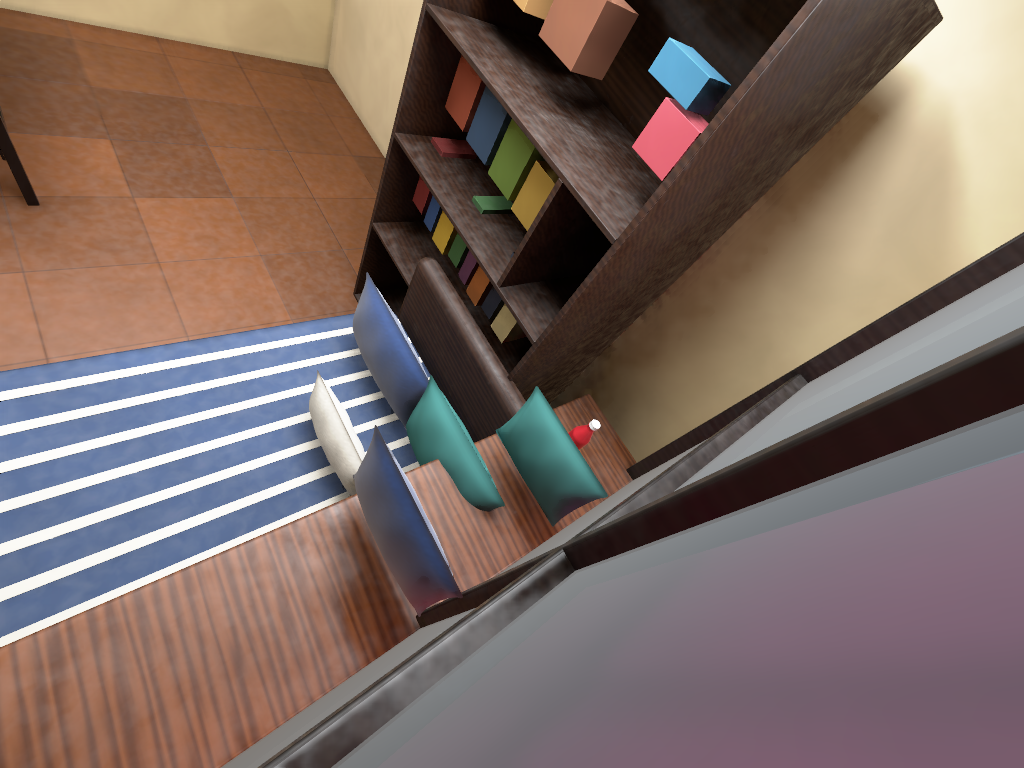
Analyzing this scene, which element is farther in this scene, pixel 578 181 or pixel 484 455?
pixel 484 455

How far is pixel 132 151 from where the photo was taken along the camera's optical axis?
2.349m

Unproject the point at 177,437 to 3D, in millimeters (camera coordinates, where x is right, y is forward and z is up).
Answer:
(-998, 1292, -160)

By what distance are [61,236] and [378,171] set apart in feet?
6.093

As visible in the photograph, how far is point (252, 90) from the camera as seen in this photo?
3051 millimetres

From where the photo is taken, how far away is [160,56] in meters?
2.827

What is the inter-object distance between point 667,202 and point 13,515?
1763mm

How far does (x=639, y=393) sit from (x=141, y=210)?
2.665 metres

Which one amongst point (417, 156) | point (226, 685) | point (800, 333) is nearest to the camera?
point (226, 685)

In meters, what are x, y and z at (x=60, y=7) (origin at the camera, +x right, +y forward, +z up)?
(-2.693, 2.584, 2.246)

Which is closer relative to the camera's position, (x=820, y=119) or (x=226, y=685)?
(x=226, y=685)

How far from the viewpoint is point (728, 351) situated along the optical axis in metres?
1.759

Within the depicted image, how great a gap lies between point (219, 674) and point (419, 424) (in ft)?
2.429

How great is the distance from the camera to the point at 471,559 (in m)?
1.201

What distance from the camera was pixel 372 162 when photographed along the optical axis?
3.217 m

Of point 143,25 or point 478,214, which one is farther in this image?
point 143,25

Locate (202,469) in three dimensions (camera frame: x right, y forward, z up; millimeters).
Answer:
(-913, 1277, -252)

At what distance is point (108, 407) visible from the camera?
125.4 centimetres

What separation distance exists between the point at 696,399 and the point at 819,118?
1.103 meters

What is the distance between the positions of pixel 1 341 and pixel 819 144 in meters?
2.989

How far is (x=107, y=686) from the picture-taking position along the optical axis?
79.0cm

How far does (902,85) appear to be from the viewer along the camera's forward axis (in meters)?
1.210

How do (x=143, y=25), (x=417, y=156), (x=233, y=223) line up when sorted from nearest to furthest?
(x=417, y=156), (x=233, y=223), (x=143, y=25)
